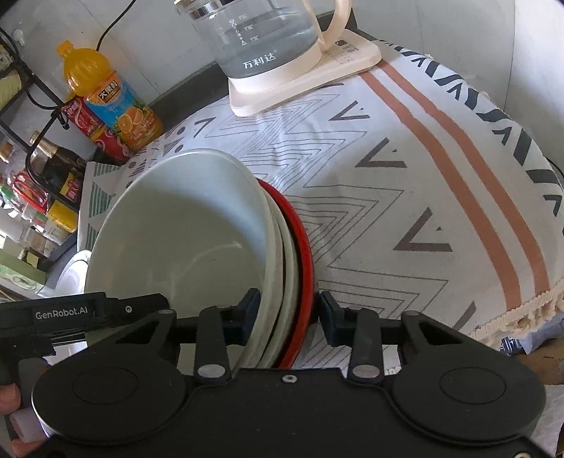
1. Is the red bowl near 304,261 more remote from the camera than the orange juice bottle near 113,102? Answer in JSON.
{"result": false}
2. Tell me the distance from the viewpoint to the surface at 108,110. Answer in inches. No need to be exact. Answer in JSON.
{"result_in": 13}
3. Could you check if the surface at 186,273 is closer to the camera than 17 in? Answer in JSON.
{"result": true}
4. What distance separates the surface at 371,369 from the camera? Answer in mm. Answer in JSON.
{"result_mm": 57}
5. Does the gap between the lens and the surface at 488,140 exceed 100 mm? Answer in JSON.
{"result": true}
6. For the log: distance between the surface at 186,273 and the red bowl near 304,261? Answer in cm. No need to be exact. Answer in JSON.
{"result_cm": 10}
